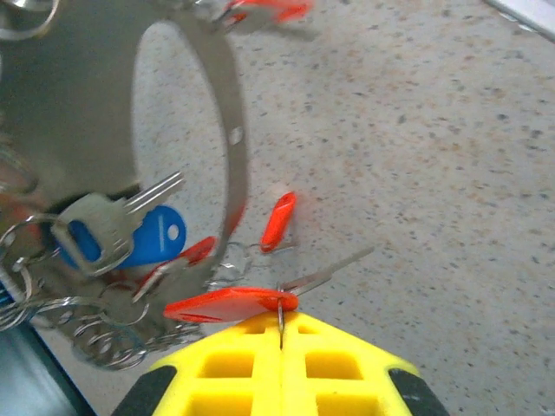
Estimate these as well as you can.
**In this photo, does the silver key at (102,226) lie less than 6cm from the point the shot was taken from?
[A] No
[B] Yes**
A

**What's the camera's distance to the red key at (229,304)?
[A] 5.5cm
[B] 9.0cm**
B

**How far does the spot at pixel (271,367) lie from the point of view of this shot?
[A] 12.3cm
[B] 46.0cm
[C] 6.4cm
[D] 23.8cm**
C

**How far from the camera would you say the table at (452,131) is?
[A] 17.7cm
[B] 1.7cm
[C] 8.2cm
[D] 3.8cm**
A

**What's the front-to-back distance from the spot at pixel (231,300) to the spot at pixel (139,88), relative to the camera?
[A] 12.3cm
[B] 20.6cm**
B

